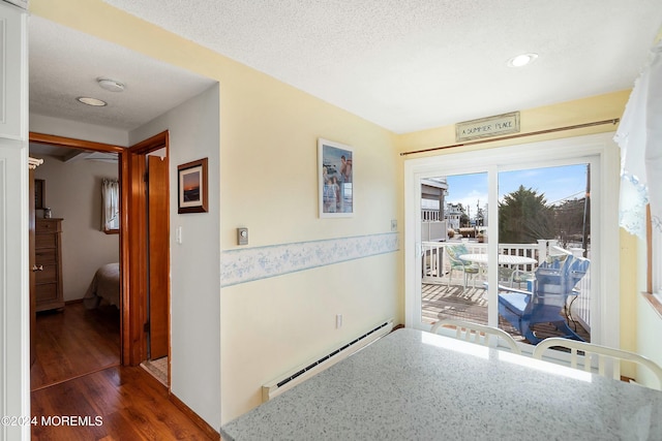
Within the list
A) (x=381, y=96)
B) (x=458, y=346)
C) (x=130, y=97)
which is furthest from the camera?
(x=381, y=96)

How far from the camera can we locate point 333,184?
2.66m

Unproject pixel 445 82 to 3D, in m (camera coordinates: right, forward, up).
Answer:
(0.84, 2.23, 1.01)

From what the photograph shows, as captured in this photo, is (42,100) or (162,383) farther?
(162,383)

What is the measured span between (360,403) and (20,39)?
5.60 feet

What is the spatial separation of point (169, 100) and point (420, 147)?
2.51 m

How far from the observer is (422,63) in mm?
1964

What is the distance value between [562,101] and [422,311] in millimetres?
2464

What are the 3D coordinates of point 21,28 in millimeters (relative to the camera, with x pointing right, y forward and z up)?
(-1131, 1111, 702)

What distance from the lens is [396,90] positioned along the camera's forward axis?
237cm

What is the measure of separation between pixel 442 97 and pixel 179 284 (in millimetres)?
2518

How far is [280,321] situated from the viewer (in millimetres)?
2215

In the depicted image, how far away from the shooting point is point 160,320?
9.59ft

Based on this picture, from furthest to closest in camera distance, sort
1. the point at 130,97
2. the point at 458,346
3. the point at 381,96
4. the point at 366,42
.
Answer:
the point at 381,96 → the point at 130,97 → the point at 366,42 → the point at 458,346

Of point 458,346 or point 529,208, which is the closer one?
point 458,346

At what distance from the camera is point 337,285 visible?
273 cm

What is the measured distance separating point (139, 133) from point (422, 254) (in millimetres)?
3110

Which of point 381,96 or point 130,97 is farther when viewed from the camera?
point 381,96

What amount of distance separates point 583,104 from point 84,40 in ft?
11.3

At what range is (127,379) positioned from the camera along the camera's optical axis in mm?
2582

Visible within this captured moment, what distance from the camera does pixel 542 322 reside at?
9.46ft

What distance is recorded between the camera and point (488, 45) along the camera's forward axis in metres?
1.77

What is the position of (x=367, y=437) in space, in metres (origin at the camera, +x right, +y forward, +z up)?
(0.09, 0.74, -0.53)
